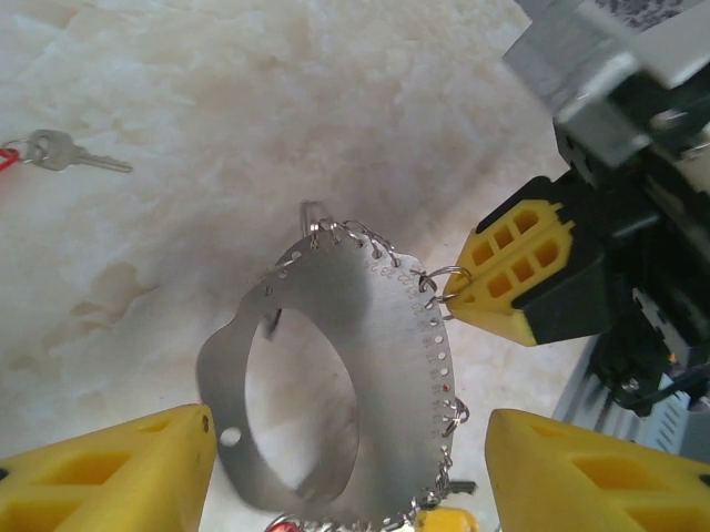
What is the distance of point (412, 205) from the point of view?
0.358 meters

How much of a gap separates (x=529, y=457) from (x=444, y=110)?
395 mm

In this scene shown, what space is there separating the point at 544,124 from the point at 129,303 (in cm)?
45.5

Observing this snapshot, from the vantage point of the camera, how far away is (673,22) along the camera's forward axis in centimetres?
10.6

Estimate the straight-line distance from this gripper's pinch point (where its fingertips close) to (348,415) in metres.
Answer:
0.190

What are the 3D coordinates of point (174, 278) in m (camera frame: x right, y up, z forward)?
(-0.103, -0.005, 0.258)

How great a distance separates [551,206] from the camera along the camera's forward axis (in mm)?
176

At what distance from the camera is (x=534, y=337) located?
18.8 centimetres

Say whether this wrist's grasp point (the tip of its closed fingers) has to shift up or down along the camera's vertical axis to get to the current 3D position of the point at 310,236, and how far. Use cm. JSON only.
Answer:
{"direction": "up", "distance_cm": 4.8}

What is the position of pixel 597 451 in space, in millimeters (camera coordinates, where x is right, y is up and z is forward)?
(42, -30, 72)

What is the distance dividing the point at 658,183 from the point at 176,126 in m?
0.273

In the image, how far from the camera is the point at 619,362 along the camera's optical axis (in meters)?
0.386

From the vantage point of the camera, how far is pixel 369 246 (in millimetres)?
182

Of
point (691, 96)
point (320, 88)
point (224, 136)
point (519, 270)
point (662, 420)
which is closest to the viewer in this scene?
point (691, 96)

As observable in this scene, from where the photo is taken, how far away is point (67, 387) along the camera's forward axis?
0.218 meters

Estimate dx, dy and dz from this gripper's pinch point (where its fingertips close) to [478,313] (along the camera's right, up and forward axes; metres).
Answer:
(0.056, 0.015, 0.095)

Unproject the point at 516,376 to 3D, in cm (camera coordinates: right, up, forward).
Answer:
(13.3, -8.4, 34.3)

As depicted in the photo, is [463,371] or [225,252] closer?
[225,252]

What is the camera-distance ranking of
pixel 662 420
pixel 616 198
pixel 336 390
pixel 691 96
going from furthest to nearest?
pixel 662 420, pixel 336 390, pixel 616 198, pixel 691 96

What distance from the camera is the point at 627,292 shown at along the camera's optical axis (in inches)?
7.11

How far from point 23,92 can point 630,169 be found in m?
0.322

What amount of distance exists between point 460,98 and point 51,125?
35.1cm

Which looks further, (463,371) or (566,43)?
(463,371)

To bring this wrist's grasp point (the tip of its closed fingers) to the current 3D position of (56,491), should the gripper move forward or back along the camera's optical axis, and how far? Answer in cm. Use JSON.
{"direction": "back", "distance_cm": 3.3}

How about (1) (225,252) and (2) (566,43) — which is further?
(1) (225,252)

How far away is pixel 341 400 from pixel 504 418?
0.201 meters

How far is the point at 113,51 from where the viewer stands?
292 millimetres
